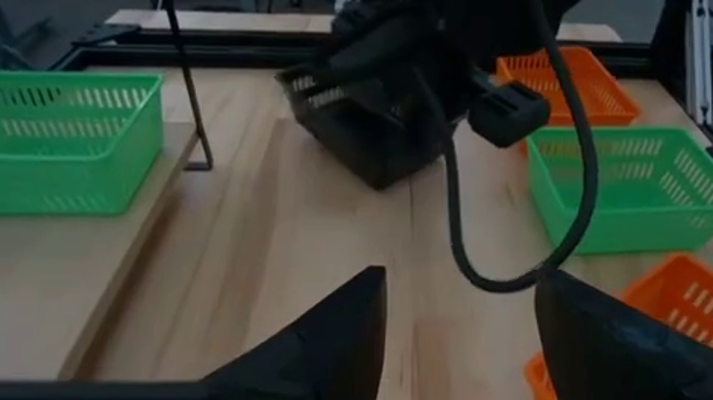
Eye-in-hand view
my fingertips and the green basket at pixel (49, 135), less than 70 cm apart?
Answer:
Yes.
